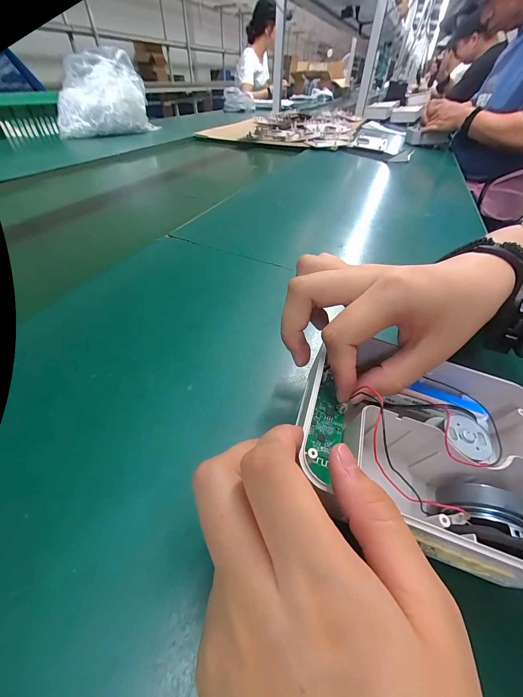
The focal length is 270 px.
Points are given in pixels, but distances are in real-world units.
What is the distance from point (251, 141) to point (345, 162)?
1.035 feet

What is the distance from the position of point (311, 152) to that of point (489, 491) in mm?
902

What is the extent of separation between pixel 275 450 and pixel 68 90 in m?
1.23

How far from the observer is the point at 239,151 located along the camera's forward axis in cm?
86.1

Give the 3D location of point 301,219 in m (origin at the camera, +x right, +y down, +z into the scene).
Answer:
(0.148, -0.475, 0.986)

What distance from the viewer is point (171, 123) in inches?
51.20

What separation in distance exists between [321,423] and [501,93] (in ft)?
3.86

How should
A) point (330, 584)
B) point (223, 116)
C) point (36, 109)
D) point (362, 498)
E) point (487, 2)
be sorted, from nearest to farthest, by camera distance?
point (330, 584) < point (362, 498) < point (487, 2) < point (36, 109) < point (223, 116)

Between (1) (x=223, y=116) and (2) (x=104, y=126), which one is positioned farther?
(1) (x=223, y=116)

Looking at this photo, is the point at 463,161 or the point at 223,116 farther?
the point at 223,116

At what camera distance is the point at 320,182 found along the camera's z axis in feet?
2.86

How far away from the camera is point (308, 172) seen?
812mm

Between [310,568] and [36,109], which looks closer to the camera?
[310,568]

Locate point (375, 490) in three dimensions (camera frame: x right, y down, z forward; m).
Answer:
(0.041, 0.052, 0.098)

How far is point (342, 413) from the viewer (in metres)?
0.16

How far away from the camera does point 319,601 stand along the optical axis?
6.6cm

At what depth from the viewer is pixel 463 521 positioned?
0.383 feet

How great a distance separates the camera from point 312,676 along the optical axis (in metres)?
0.06

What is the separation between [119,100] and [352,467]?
1.20 meters

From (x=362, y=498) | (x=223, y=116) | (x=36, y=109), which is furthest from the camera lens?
(x=223, y=116)

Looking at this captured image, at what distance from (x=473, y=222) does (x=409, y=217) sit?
229mm

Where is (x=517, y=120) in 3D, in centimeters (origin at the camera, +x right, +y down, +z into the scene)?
(68.9, -61.3, 72.2)

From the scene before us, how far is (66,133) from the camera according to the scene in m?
0.81
